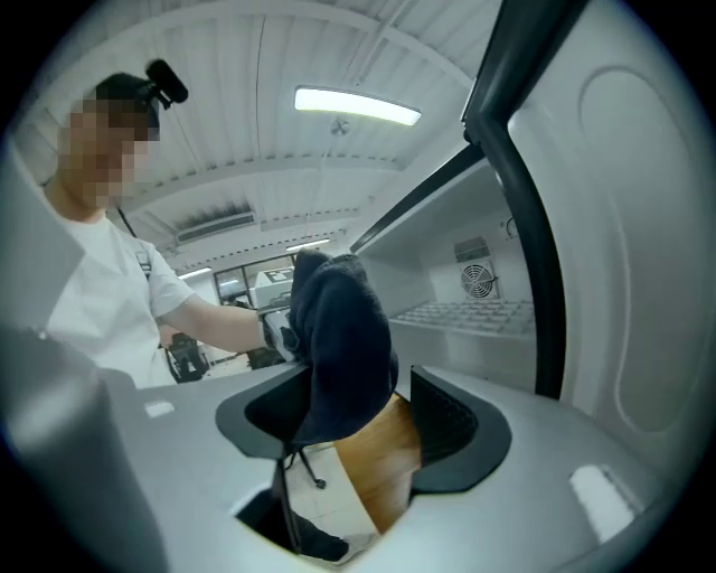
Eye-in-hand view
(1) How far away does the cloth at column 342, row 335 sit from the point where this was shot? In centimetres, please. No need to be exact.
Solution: 9
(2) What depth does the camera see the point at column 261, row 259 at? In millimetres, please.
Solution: 4379
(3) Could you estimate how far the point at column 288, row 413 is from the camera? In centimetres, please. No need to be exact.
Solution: 7
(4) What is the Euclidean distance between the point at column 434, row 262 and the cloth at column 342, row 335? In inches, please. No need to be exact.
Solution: 17
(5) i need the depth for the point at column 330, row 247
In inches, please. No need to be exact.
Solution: 198
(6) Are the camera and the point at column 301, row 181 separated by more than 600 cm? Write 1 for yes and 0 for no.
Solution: 0
